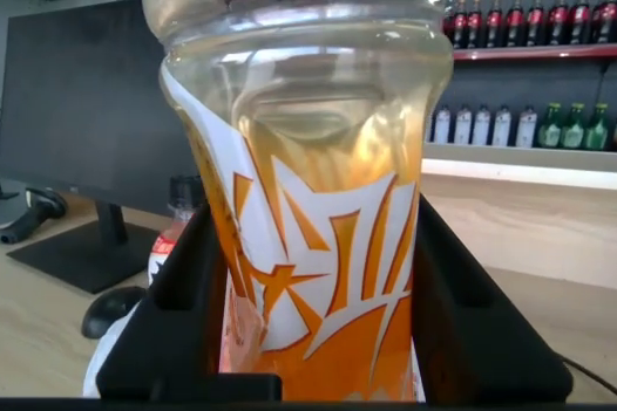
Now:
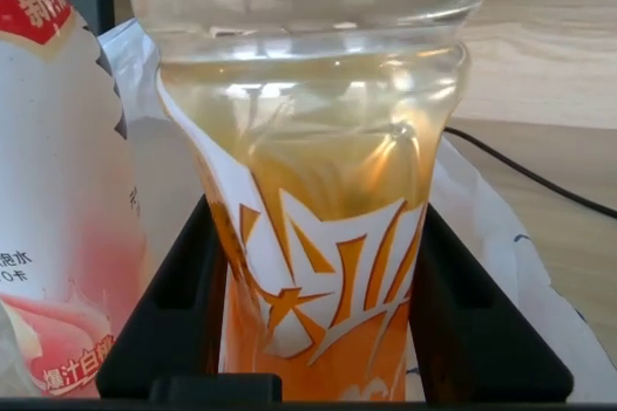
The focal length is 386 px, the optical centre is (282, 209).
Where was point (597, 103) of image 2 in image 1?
[542, 258]
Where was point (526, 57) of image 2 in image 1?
[487, 222]
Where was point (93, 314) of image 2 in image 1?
hidden
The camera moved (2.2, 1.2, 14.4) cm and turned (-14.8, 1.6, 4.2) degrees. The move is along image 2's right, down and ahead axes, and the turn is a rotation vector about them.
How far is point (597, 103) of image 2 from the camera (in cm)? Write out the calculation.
Match in image 1: (542, 258)
Lens distortion: small
Without the rotation = (542, 258) rotated by (14.8, -1.6, -4.2) degrees = (528, 139)
Disparity in x = 528 - 597 = -69 px
Pixels from centre = 528 - 282 = 246 px
Depth = (focal length * move right - pixels from centre * move ahead) / disparity = (386 * 2.2 - 246 * 14.4) / (-69) = (849.2 - 3542.4) / (-69) = -2693.2 / (-69) = 39.0 cm
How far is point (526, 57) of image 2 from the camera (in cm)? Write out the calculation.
Match in image 1: (487, 222)
Lens distortion: small
Without the rotation = (487, 222) rotated by (14.8, -1.6, -4.2) degrees = (476, 106)
Disparity in x = 476 - 526 = -50 px
Pixels from centre = 476 - 282 = 194 px
Depth = (focal length * move right - pixels from centre * move ahead) / disparity = (386 * 2.2 - 194 * 14.4) / (-50) = (849.2 - 2793.6) / (-50) = -1944.4 / (-50) = 38.9 cm
